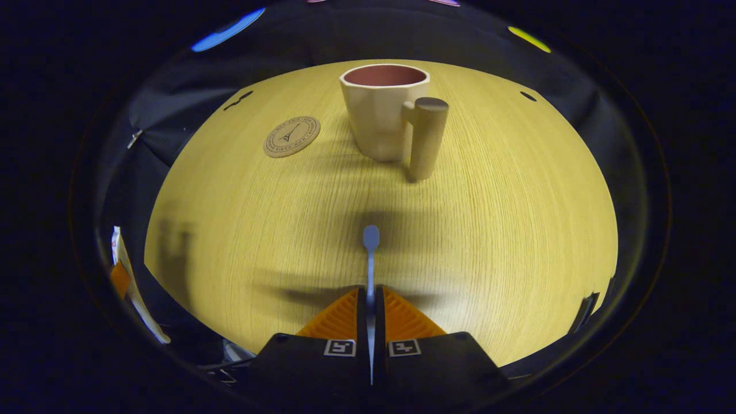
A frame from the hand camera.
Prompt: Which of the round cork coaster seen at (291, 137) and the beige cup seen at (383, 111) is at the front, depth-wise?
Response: The beige cup

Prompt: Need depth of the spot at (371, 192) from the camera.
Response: ~7.0 inches

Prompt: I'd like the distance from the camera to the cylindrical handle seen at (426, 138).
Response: ~4.3 inches

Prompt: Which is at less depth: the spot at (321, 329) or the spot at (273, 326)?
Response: The spot at (321, 329)

